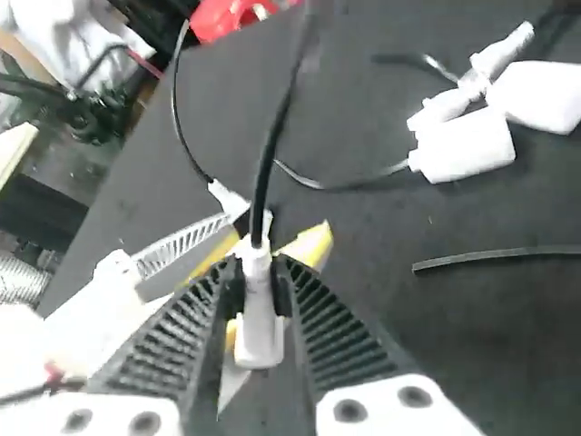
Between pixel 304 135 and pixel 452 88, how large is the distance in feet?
0.426

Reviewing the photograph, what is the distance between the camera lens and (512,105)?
22.9cm

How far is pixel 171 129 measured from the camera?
0.579 meters

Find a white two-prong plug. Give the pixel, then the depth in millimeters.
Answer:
(255,318), 127 millimeters

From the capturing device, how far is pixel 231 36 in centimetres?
59.4

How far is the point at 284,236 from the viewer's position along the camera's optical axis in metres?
0.321

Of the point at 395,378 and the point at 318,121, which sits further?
the point at 318,121

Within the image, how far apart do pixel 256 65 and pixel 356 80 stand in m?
0.181

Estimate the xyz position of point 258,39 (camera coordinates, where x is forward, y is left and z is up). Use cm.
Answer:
(52.9, 3.5, 22.0)

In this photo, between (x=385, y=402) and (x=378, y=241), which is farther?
(x=378, y=241)

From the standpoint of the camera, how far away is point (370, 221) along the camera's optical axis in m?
0.274

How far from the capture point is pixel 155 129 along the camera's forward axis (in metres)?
0.617

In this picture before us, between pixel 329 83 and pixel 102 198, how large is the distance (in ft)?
1.354

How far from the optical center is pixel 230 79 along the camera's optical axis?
20.79 inches

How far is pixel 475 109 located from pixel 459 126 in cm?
3.1

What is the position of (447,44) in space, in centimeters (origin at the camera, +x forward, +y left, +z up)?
(30.7, -12.0, 12.4)

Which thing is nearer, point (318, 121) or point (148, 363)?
point (148, 363)

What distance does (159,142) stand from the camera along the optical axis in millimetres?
585
